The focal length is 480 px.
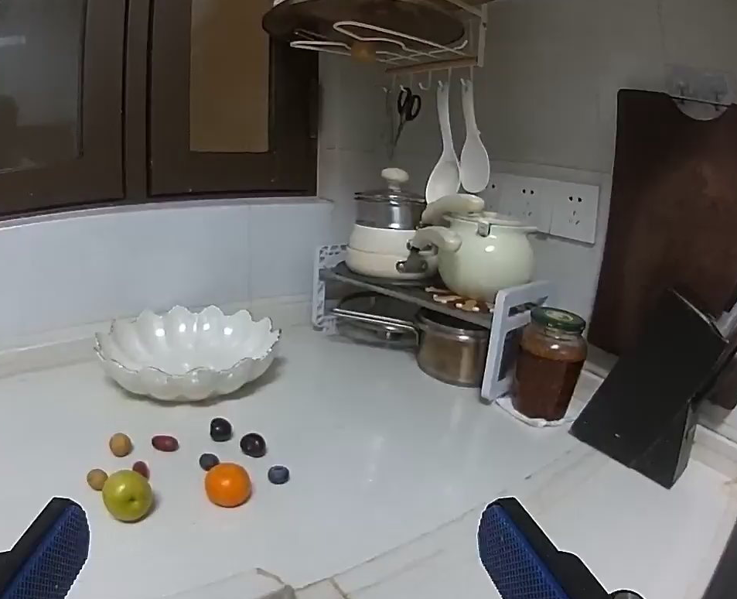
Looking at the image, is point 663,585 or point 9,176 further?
point 9,176

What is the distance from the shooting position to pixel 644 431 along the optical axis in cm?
51.4

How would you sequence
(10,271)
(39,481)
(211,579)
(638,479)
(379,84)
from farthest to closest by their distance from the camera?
(379,84) > (10,271) > (638,479) > (39,481) > (211,579)

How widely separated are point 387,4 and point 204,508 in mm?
656

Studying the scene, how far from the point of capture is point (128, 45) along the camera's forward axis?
68.9 centimetres

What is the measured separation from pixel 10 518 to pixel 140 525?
14.1 cm

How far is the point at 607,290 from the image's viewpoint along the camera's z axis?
2.162 feet

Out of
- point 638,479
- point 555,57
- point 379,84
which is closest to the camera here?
point 638,479

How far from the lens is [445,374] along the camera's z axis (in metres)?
0.744

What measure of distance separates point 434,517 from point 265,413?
0.273m

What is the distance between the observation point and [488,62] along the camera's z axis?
2.586 ft

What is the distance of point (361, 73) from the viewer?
91.9 cm

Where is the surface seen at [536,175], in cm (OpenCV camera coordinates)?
(28.9, -21.3, 75.8)

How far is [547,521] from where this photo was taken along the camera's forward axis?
0.432 m

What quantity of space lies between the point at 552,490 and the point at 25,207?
0.891 m

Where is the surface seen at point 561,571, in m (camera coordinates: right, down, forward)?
(0.040, 0.051, 0.077)

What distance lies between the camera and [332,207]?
0.959 metres

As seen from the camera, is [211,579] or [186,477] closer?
[211,579]

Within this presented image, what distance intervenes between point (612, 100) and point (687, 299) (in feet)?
1.084

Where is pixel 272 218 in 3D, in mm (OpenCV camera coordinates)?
(-178, -155, 883)

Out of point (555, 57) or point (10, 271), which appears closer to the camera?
point (10, 271)

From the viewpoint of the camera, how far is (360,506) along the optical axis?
438 millimetres

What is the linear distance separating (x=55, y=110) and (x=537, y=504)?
922 millimetres
